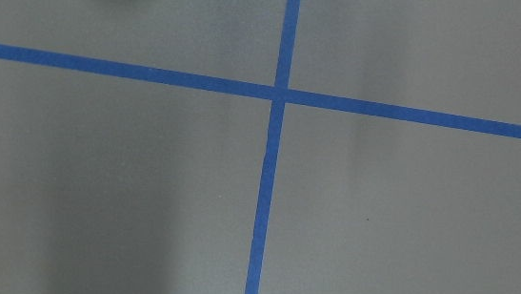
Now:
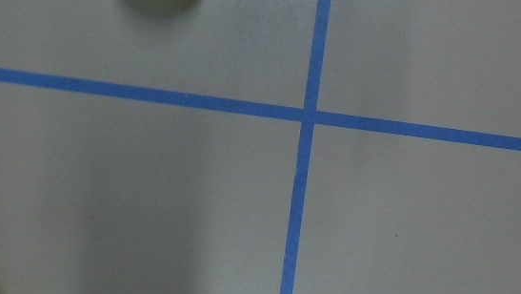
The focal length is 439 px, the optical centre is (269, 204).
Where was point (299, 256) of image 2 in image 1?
[267, 239]
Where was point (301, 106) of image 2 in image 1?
[271, 84]
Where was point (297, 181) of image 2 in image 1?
[266, 162]
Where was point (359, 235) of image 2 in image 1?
[329, 218]
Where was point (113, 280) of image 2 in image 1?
[73, 261]
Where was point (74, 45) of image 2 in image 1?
[32, 13]
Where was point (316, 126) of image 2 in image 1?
[287, 105]
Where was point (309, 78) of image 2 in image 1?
[280, 55]
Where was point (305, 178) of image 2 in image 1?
[274, 158]
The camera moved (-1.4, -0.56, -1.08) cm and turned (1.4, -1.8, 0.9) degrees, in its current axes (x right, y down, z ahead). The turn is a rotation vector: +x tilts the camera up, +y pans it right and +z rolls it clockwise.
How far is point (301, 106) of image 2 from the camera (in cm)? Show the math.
Same point in image 1: (271, 84)
Lens distortion: small
Without the rotation = (271, 84) rotated by (-1.4, 1.8, -0.9) degrees = (283, 95)
Parallax in x = 283 − 301 = -18 px
Pixels from centre = 283 − 269 = 14 px
Depth = (focal length × move right − pixels from centre × move ahead) ÷ parallax = (439 × (-1.4) − 14 × (-1.08)) ÷ (-18) = (-614.6 − (-15.12)) ÷ (-18) = -599.48 ÷ (-18) = 33.3 cm
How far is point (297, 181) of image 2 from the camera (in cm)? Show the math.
Same point in image 1: (266, 162)
Lens distortion: small
Without the rotation = (266, 162) rotated by (-1.4, 1.8, -0.9) degrees = (279, 173)
Parallax in x = 279 − 297 = -18 px
Pixels from centre = 279 − 269 = 10 px
Depth = (focal length × move right − pixels from centre × move ahead) ÷ parallax = (439 × (-1.4) − 10 × (-1.08)) ÷ (-18) = (-614.6 − (-10.8)) ÷ (-18) = -603.8 ÷ (-18) = 33.5 cm
